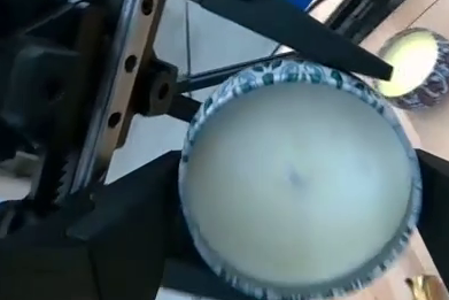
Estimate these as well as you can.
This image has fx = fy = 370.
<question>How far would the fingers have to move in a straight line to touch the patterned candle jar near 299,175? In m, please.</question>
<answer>0.018 meters away.</answer>
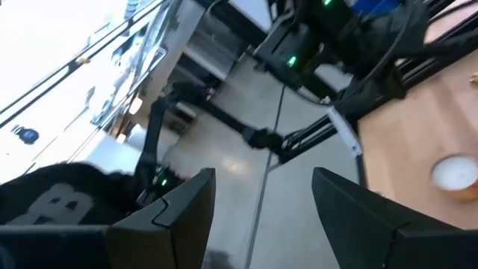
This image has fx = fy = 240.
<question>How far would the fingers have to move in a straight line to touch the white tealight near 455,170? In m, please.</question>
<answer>0.363 meters away.</answer>
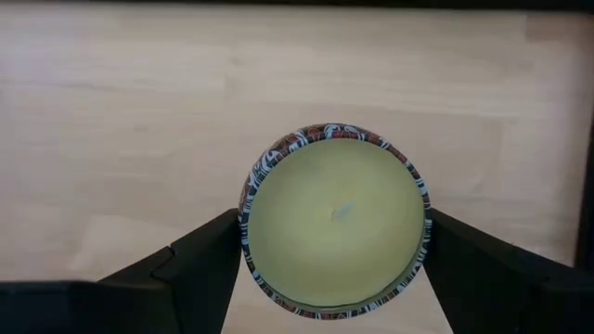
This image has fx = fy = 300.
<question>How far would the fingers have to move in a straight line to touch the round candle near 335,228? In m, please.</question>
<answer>0.013 meters away.</answer>
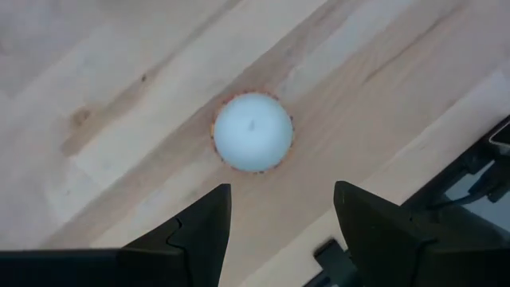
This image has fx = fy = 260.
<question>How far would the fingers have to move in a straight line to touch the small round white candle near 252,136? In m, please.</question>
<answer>0.083 meters away.</answer>
